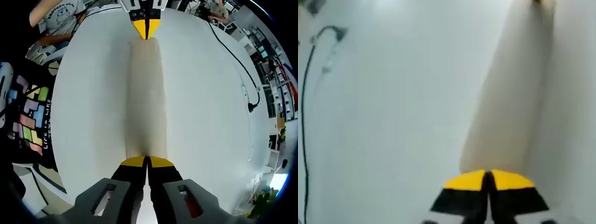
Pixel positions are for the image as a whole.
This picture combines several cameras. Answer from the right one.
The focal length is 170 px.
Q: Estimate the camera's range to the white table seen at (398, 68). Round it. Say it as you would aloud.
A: Nine inches.
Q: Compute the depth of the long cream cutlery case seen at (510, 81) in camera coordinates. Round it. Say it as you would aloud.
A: Five inches.
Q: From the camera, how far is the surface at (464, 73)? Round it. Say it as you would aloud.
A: Seven inches.
